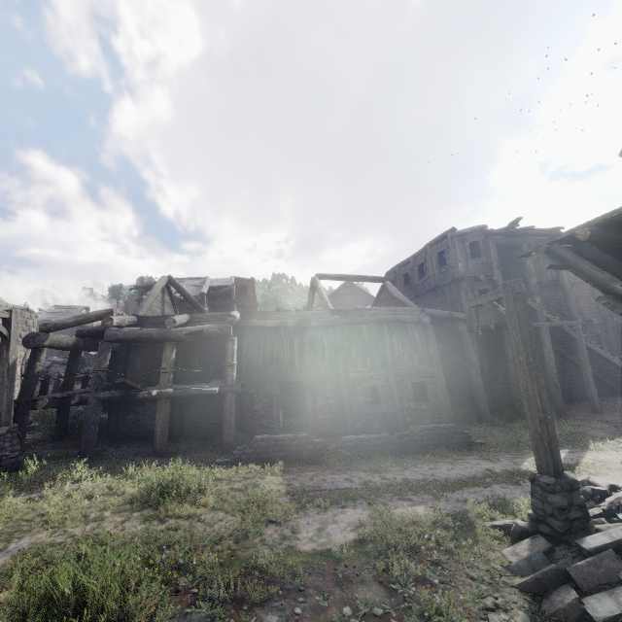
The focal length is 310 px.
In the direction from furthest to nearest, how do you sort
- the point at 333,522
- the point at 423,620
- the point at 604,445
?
the point at 604,445, the point at 333,522, the point at 423,620

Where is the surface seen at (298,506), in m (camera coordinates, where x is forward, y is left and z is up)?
(6.64, 0.26, -4.18)

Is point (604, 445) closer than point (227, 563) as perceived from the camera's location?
No

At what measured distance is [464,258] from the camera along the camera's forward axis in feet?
57.6

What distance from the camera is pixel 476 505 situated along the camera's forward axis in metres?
6.75

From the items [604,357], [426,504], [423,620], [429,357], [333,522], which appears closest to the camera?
[423,620]

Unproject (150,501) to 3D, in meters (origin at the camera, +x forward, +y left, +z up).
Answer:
(6.86, 3.55, -4.21)

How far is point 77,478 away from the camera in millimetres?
8000

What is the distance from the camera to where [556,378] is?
16.8 metres

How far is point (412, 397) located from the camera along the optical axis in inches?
587

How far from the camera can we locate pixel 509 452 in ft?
34.3

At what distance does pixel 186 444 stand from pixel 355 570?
8822mm

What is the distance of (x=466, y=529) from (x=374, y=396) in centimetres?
1126

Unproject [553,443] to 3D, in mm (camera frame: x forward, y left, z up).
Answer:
(5551, -4328, -2368)

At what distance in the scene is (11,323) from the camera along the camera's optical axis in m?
9.80

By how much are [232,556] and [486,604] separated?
379 centimetres

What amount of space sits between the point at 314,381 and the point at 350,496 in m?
7.30

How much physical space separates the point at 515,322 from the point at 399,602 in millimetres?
4923

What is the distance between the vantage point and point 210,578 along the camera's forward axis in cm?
465

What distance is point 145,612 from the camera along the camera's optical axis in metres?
3.70

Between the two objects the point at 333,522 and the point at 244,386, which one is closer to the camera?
the point at 333,522

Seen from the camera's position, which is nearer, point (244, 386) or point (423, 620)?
point (423, 620)

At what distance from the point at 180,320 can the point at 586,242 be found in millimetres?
12959
